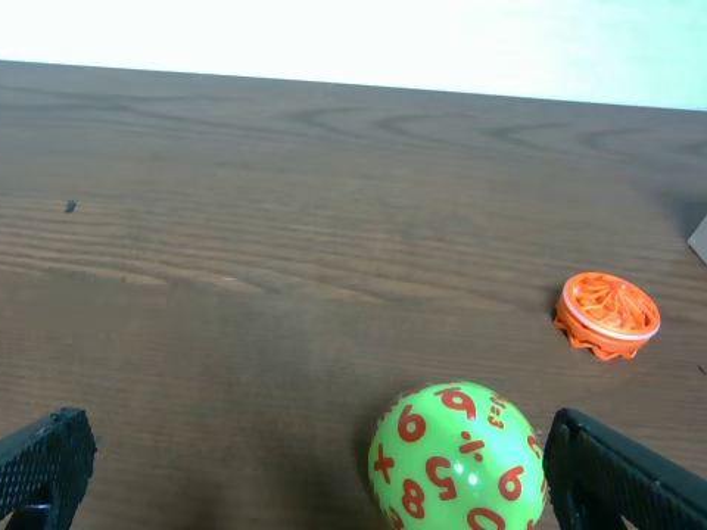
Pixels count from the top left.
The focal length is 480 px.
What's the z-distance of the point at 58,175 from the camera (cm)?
36.5 cm
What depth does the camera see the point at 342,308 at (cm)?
29.1 cm
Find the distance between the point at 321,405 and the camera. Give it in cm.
24.0 cm
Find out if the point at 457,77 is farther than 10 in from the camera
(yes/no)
Yes
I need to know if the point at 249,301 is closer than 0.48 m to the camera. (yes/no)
Yes
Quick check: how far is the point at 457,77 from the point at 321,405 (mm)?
447 mm
